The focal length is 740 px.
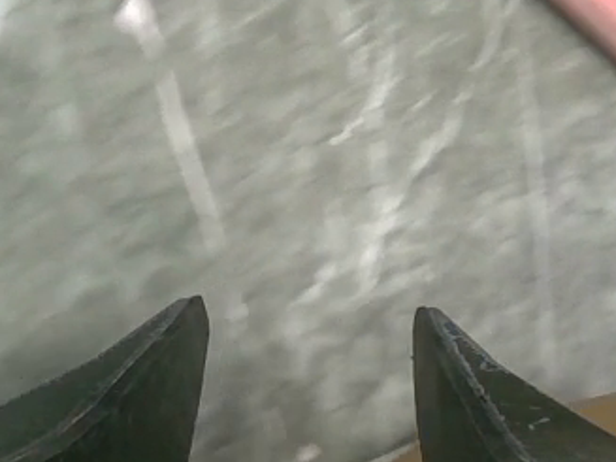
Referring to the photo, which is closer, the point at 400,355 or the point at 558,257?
the point at 400,355

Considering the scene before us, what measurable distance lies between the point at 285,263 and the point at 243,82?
0.224 feet

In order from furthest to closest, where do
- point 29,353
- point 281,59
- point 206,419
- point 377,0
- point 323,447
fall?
point 377,0, point 281,59, point 323,447, point 206,419, point 29,353

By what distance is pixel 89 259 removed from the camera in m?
0.225

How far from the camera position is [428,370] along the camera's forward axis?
12.7 cm

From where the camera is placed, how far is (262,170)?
0.270 m

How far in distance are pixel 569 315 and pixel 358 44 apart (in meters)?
0.169

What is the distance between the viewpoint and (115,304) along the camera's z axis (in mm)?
227

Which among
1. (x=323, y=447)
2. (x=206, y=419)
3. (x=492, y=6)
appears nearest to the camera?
(x=206, y=419)

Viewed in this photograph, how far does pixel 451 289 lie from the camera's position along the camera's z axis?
315 mm

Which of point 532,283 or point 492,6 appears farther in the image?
point 492,6

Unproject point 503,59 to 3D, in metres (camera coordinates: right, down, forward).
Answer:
(0.100, -0.087, 0.372)

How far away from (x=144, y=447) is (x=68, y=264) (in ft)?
0.414

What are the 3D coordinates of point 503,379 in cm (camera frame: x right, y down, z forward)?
(2.7, 2.1, 10.2)

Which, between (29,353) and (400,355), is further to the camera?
(400,355)

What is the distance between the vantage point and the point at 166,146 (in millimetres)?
249

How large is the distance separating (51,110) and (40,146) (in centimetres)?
1.2

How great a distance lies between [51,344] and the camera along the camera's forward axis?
214mm

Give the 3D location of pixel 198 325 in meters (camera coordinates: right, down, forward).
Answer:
(-0.022, 0.019, 0.148)

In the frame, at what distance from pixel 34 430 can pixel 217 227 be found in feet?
0.562

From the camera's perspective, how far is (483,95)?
0.356m

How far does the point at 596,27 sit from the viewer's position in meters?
0.403

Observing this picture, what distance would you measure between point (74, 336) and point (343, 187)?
0.120 meters
